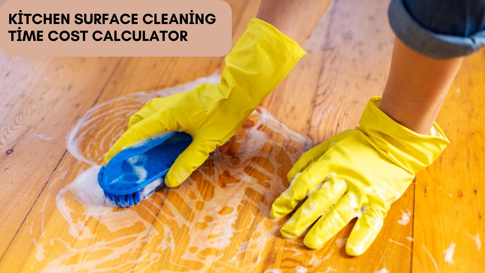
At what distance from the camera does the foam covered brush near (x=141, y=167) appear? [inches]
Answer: It's roughly 29.8 inches from the lens.
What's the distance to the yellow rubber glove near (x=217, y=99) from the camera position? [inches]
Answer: 30.6 inches.
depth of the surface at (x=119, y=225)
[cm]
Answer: Roughly 72.7 centimetres from the viewpoint.
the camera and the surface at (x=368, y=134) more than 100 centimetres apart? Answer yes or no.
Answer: no
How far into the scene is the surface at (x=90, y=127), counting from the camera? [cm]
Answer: About 84.2 centimetres from the camera.
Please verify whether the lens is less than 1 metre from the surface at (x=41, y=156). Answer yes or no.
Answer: yes
